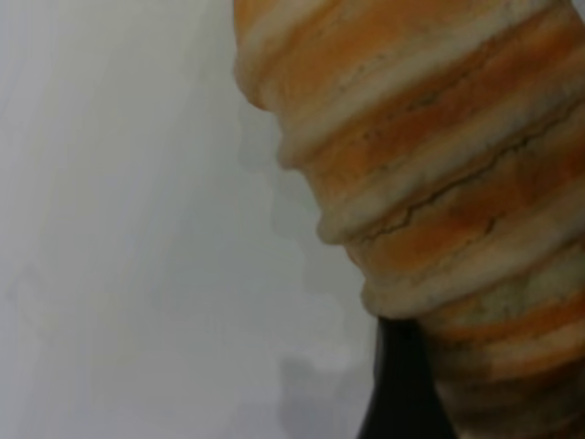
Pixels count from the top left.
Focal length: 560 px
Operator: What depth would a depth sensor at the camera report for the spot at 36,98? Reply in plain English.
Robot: The depth is 165 mm.
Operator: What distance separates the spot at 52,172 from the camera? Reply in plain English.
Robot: It's roughly 166 mm from the lens.
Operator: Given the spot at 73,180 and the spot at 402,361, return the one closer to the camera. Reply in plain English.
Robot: The spot at 402,361, by the look of it.
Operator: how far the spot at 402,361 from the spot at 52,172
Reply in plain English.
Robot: It comes to 118 mm.
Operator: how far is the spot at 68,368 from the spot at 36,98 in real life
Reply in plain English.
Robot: Around 81 mm.
